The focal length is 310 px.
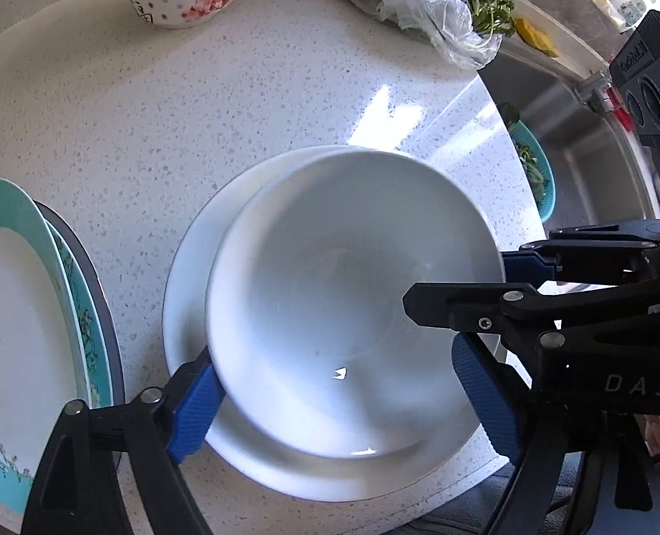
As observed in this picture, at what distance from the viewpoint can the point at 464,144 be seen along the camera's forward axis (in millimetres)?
248

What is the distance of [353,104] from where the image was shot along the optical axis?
8.46 inches

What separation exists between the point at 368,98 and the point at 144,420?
0.253m

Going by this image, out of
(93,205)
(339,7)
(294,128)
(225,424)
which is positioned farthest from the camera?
(339,7)

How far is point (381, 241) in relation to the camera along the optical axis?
14.4 cm

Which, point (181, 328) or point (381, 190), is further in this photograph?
point (381, 190)

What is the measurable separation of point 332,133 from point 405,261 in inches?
4.39

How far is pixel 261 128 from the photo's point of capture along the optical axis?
183mm

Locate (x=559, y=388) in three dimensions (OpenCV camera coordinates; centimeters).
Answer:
(5.8, 3.1, 5.7)

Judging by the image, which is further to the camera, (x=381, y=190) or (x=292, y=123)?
(x=292, y=123)

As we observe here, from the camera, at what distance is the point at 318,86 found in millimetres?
205

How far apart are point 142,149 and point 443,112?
25.3cm

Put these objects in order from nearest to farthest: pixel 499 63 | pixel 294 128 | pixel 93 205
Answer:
pixel 93 205
pixel 294 128
pixel 499 63

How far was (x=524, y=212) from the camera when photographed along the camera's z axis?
0.255m

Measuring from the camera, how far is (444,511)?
173 millimetres

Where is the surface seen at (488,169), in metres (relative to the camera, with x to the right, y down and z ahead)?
(0.147, -0.092, 0.250)

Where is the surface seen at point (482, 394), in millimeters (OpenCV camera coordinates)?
(47, 40, 82)

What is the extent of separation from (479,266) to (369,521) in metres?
0.200

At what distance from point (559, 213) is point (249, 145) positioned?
810 mm

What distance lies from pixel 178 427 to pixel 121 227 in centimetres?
13.8

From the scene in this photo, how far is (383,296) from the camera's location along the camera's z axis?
0.154 metres

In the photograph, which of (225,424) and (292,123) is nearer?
(225,424)

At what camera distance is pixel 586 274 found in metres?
0.100
